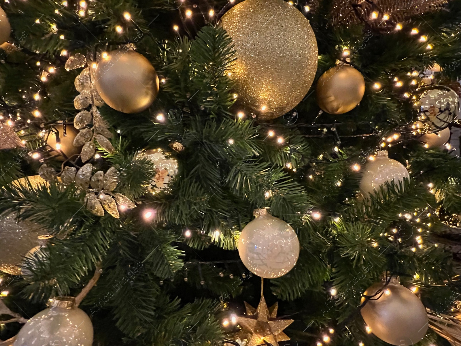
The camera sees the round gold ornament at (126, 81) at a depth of 39.4 cm.
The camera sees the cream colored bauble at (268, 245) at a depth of 39.8 cm.
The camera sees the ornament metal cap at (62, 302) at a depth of 37.3 cm.
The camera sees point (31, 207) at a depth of 35.5 cm.
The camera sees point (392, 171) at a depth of 52.9 cm.
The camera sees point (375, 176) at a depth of 52.8 cm.
